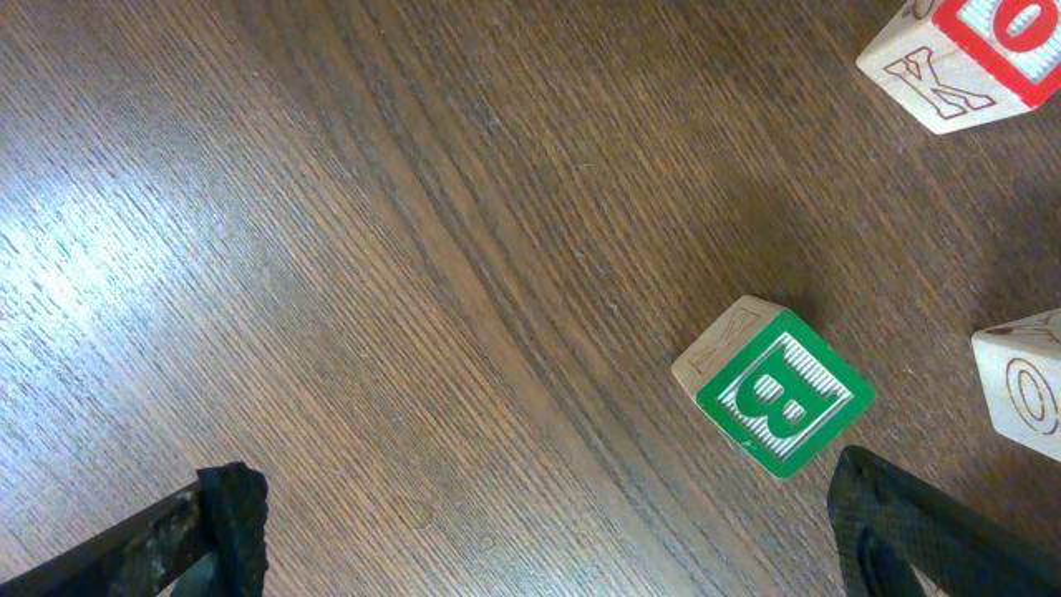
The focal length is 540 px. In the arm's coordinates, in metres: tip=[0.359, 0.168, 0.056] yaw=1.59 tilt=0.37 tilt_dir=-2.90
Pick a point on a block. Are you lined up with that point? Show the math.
Block: pixel (964, 57)
Going straight down, the gripper lands at: (554, 371)
Gap right in the image ~ 0.112 m
Gap up in the image ~ 0.096 m
Image right, in the arm's axes = (cos(yaw), sin(yaw)) = (cos(1.59), sin(1.59)) = (-0.019, 1.000)
Image up, in the arm's axes = (-sin(yaw), cos(yaw)) = (-1.000, -0.019)
Move = gap right * image right + gap up * image up = 0.112 * (-0.019, 1.000) + 0.096 * (-1.000, -0.019) = (-0.098, 0.110) m
Goal = tip + move = (0.359, 0.168) + (-0.098, 0.110) = (0.261, 0.278) m
Distance to move = sqrt((-0.098)**2 + 0.110**2) = 0.147 m
Lined up (within 0.02 m)? 0.147 >= 0.02, so no
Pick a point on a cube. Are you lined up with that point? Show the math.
Cube: pixel (1015, 347)
Going straight down, the gripper lands at: (554, 371)
Gap right in the image ~ 0.147 m
Gap up in the image ~ 0.013 m
Image right, in the arm's axes = (cos(yaw), sin(yaw)) = (cos(1.59), sin(1.59)) = (-0.019, 1.000)
Image up, in the arm's axes = (-sin(yaw), cos(yaw)) = (-1.000, -0.019)
Move = gap right * image right + gap up * image up = 0.147 * (-0.019, 1.000) + 0.013 * (-1.000, -0.019) = (-0.016, 0.147) m
Goal = tip + move = (0.359, 0.168) + (-0.016, 0.147) = (0.343, 0.315) m
Distance to move = sqrt((-0.016)**2 + 0.147**2) = 0.148 m
Lined up (within 0.02 m)? 0.148 >= 0.02, so no
